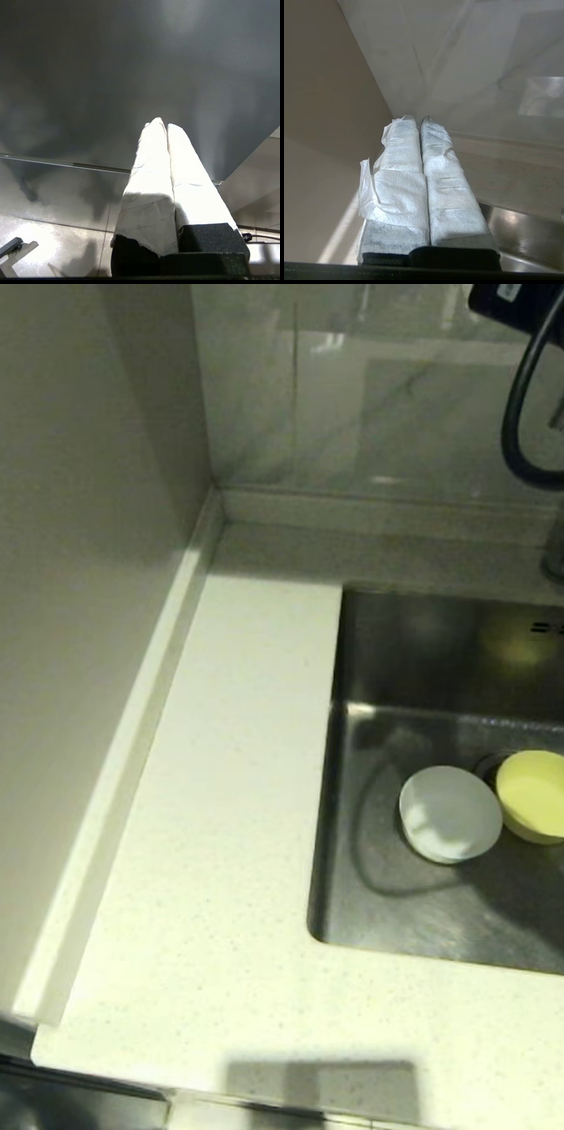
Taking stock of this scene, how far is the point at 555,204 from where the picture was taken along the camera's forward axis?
0.42 metres

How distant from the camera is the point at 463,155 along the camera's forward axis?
0.53 m

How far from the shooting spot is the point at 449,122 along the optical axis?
0.52 m

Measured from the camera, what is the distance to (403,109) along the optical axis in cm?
53.6

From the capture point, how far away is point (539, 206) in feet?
1.39
